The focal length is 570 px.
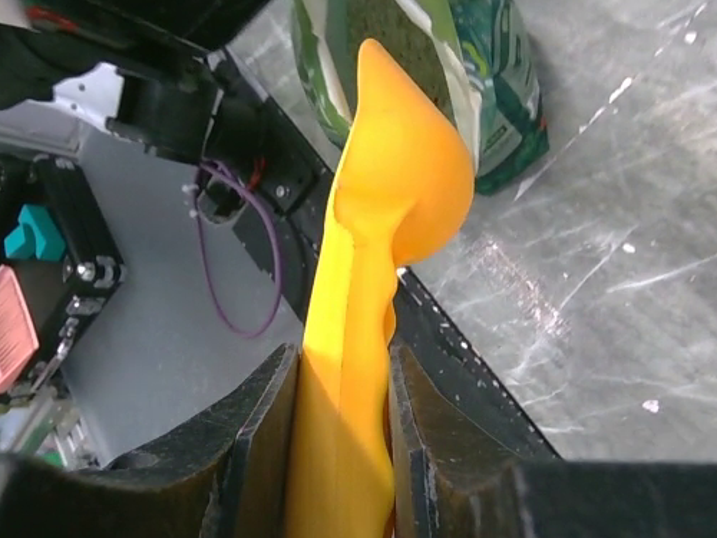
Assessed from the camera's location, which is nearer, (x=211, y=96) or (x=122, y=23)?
(x=122, y=23)

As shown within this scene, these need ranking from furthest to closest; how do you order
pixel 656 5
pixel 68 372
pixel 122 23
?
pixel 68 372 → pixel 656 5 → pixel 122 23

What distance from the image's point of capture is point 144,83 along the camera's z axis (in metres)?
0.47

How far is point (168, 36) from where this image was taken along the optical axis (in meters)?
0.28

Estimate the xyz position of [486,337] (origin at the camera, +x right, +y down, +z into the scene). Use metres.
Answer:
(0.100, 0.054, 0.439)

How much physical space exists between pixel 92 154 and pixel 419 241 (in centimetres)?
72.2

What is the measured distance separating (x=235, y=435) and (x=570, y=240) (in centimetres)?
36.9

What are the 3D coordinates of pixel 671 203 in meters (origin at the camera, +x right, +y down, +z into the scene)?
(0.208, -0.044, 0.370)

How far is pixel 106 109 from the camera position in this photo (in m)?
0.48

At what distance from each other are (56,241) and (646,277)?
63.6 centimetres

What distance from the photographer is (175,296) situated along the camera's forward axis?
0.66 m

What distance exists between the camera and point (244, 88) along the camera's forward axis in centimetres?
60.3

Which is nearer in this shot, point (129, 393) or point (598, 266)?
point (598, 266)

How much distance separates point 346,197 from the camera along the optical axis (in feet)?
0.56

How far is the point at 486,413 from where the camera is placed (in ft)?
1.42

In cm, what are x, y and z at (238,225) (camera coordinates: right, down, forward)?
(-12.7, -4.5, 60.1)

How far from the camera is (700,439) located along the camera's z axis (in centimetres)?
35.1

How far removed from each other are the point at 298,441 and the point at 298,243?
43.7 centimetres

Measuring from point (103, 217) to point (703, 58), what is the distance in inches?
26.81

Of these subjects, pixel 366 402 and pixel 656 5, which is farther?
pixel 656 5

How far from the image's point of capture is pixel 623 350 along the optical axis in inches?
15.02

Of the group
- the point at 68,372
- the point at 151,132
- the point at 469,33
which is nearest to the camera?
the point at 469,33

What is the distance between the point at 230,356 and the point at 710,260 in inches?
17.58
